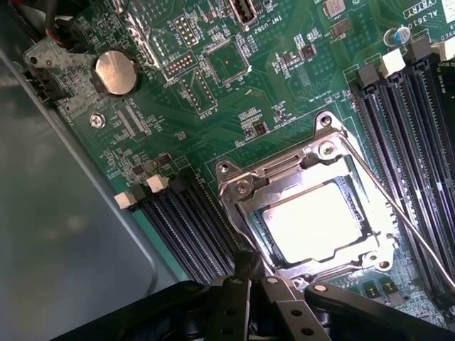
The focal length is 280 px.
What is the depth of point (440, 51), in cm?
10.6
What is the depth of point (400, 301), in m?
0.170
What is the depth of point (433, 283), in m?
0.163
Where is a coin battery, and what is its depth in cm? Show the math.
Position in the image: (116, 72)
Edges: (105, 52), (129, 92)
Size in the image = sqrt((129 - 105)**2 + (92 - 52)**2) = 47 px
Physical size ~ 2.1 cm
Depth = focal length * physical size / size in the image = 280 * 2.1 / 47 = 12.5 cm
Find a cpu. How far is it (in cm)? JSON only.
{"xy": [316, 224], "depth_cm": 14.9}
